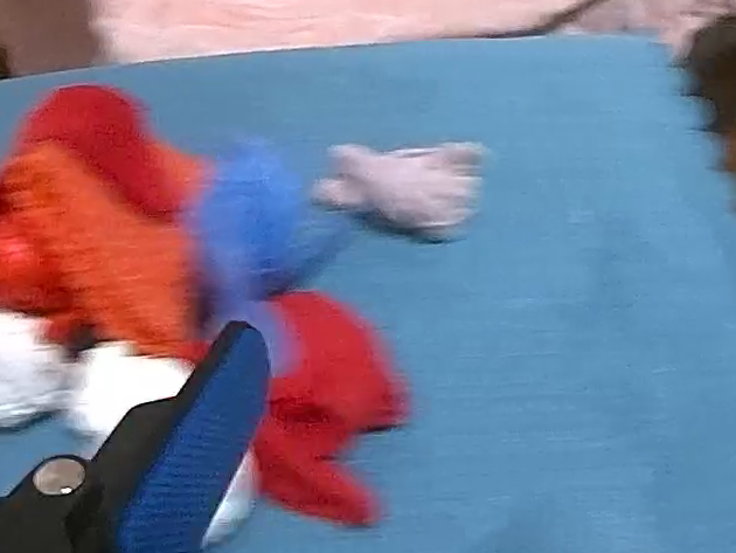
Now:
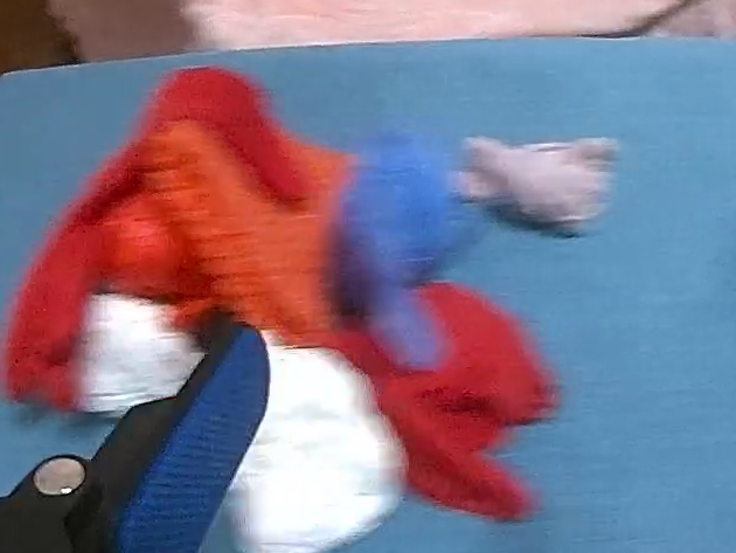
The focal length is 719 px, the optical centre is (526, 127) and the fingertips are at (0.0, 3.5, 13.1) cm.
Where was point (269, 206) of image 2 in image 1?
[135, 220]
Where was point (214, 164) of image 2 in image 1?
[72, 182]
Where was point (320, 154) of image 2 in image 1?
[190, 167]
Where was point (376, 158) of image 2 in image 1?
[222, 171]
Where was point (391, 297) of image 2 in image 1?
[241, 307]
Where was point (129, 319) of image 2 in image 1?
[5, 332]
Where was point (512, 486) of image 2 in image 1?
[361, 493]
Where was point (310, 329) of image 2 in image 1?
[169, 339]
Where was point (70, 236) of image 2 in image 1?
out of view
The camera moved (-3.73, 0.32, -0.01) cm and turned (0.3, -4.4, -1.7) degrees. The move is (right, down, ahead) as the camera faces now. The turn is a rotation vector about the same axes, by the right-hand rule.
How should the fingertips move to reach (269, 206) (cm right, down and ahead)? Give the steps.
Same point in image 1: (135, 220)
Lens distortion: too large to triangulate
Depth by eye ≈ 26.2 cm
Right of the camera ≈ -9.9 cm
Down from the camera ≈ 3.0 cm
Offset = (right, down, depth) − fingertips = (-9.9, 3.0, 26.2) − (0.0, 3.5, 13.1) = (-9.9, -0.5, 13.1) cm
If I closed now, would that point be between the fingertips? no
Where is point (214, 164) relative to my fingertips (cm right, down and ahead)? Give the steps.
Same point in image 1: (72, 182)
Lens distortion: too large to triangulate
Depth by eye ≈ 22.1 cm
Right of the camera ≈ -10.3 cm
Down from the camera ≈ 1.2 cm
Offset = (right, down, depth) − fingertips = (-10.3, 1.2, 22.1) − (0.0, 3.5, 13.1) = (-10.3, -2.3, 9.0) cm
If I closed now, would that point be between the fingertips? no
